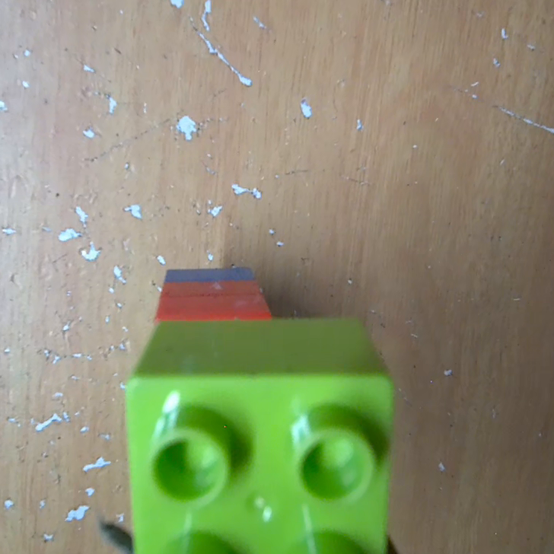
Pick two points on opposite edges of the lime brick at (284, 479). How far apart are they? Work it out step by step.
Physical size ≈ 3.1 cm
Edge pixels: (130, 479), (389, 479)
Size in the image = 389 − 130 = 259 px
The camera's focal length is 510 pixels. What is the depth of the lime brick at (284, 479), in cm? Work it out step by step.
Depth = focal length × physical size ÷ size in the image = 510 × 3.1 ÷ 259 = 6.1 cm
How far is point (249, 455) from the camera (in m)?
0.061
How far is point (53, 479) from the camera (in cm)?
23.9
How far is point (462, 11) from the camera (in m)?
0.225
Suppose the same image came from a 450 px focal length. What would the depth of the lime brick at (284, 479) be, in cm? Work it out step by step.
Depth = focal length × physical size ÷ size in the image = 450 × 3.1 ÷ 259 = 5.4 cm
